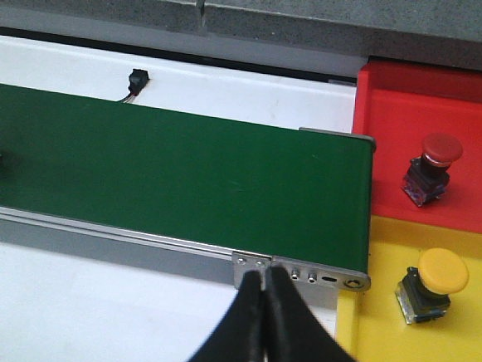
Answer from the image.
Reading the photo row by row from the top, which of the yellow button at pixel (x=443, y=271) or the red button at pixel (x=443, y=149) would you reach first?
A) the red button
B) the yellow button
A) the red button

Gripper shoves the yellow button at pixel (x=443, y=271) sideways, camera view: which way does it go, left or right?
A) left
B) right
B) right

